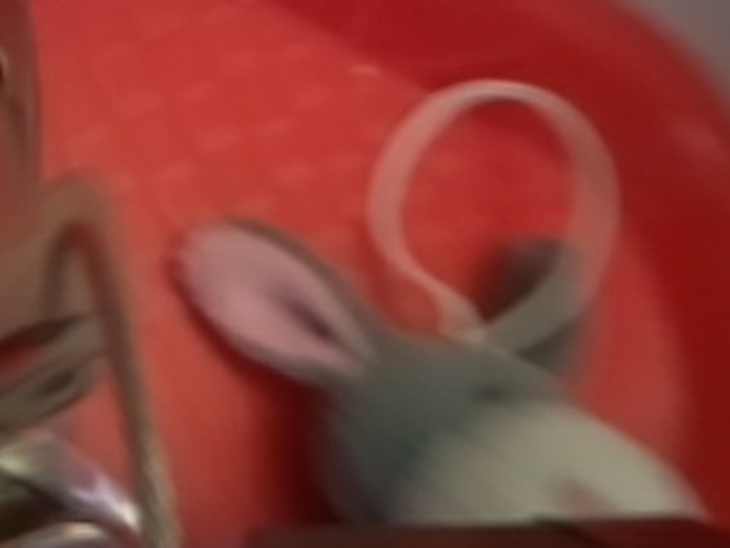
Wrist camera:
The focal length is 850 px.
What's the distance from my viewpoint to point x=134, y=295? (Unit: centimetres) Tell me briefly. Seen from the camera, point x=134, y=295 lies at a depth of 9.6 centimetres.
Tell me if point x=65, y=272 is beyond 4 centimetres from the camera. Yes.
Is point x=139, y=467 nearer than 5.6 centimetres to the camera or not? No.
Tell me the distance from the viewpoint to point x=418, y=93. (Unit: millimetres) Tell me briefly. The camera is separated from point x=418, y=93 by 126 millimetres.
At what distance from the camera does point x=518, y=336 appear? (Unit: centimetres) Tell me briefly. Point x=518, y=336 appears at a camera distance of 11.3 centimetres.
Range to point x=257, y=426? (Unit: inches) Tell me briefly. Point x=257, y=426 has a depth from the camera of 4.0 inches.
